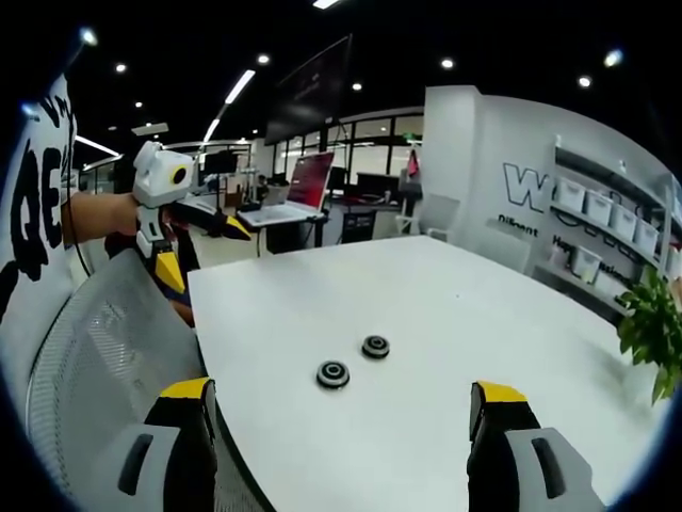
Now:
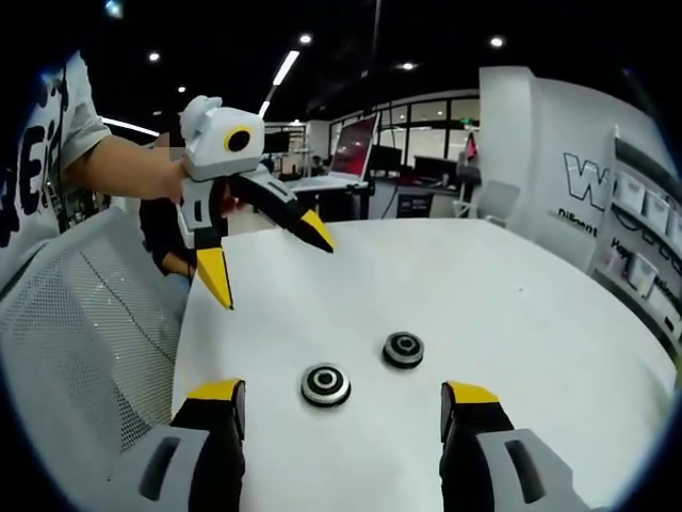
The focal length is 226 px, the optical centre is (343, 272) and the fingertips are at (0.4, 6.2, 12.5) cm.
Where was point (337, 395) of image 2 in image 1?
[342, 379]
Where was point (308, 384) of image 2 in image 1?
[323, 373]
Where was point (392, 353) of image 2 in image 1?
[369, 349]
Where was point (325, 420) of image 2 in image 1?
[337, 396]
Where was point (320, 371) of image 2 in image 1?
[329, 365]
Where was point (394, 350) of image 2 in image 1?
[370, 347]
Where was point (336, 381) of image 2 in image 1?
[340, 370]
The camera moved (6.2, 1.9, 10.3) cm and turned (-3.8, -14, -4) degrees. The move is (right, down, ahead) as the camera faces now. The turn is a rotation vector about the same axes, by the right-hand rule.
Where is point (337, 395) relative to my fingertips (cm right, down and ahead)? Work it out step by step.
In image 1: (342, 379)
Lens distortion: large, but it mostly cancels out here
With the camera's turn undone = (342, 379) rotated by (3.8, 14, 4) degrees = (390, 365)
Parallax in x = 390 - 337 = 53 px
Pixels from centre = 390 - 343 = 47 px
Depth = (focal length * move right - pixels from centre * move ahead) / parallax = (226 * 6.2 - 47 * 10.3) / 53 = (1401.2 - 484.1) / 53 = 917.1 / 53 = 17.3 cm
Right of the camera ~ -0.5 cm
Down from the camera ~ 10.5 cm
From the fingertips = (right, down, depth) - fingertips = (-0.5, 10.5, 17.3) - (0.4, 6.2, 12.5) = (-0.9, 4.3, 4.8) cm
Would closing now pinch that exact spot? no
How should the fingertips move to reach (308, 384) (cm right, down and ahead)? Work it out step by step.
In image 1: (323, 373)
Lens distortion: small
With the camera's turn undone = (323, 373) rotated by (3.8, 14, 4) degrees = (372, 356)
Parallax in x = 372 - 308 = 64 px
Pixels from centre = 372 - 343 = 29 px
Depth = (focal length * move right - pixels from centre * move ahead) / parallax = (226 * 6.2 - 29 * 10.3) / 64 = (1401.2 - 298.7) / 64 = 1102.5 / 64 = 17.2 cm
Right of the camera ~ -2.9 cm
Down from the camera ~ 9.4 cm
From the fingertips = (right, down, depth) - fingertips = (-2.9, 9.4, 17.2) - (0.4, 6.2, 12.5) = (-3.3, 3.2, 4.7) cm
Would closing now pinch that exact spot? no
